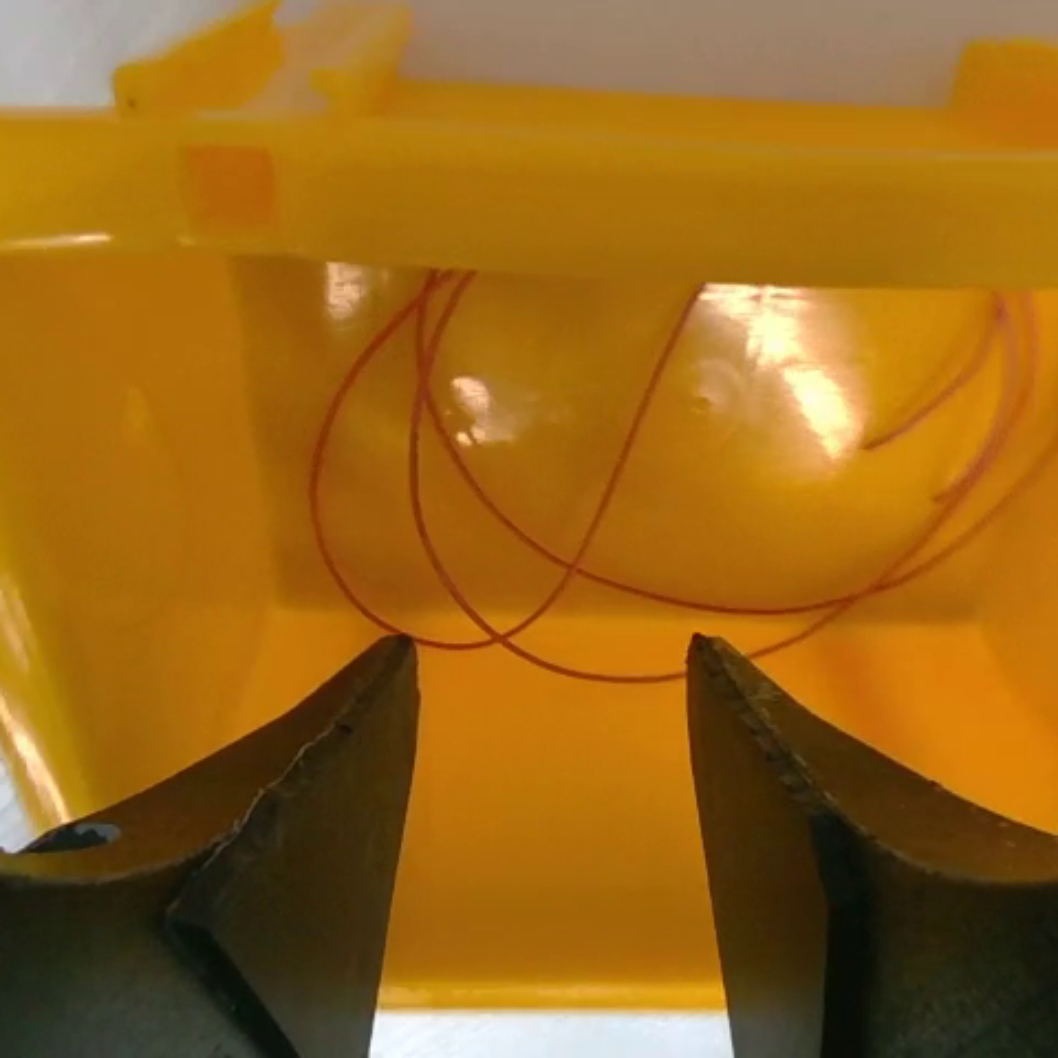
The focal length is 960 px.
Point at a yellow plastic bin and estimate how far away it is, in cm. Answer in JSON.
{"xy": [979, 331], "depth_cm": 16.2}
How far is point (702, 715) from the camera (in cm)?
13.5
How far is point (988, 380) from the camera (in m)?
0.167
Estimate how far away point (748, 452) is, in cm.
17.3
